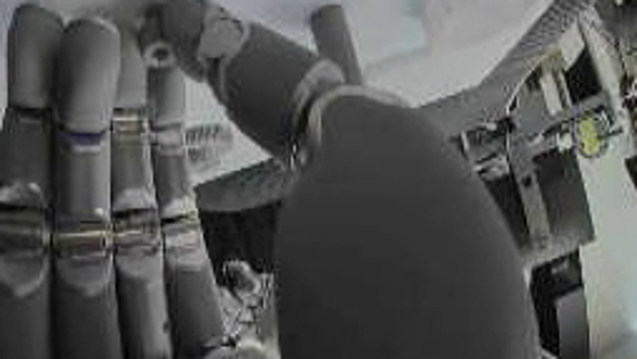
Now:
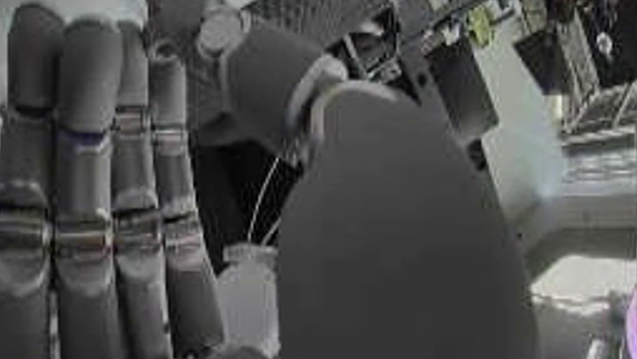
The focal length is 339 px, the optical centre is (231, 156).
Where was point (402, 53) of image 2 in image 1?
[512, 153]
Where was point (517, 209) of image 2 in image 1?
[606, 336]
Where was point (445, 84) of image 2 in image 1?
[548, 190]
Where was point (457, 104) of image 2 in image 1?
[559, 213]
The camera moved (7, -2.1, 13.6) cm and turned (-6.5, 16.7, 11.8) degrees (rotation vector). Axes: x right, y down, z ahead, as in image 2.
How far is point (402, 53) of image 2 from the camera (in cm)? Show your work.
In image 1: (512, 153)
Lens distortion: too large to triangulate
Depth ≈ 113.9 cm
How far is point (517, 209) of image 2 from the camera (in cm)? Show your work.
In image 1: (606, 336)
Lens distortion: too large to triangulate
Depth ≈ 282.9 cm
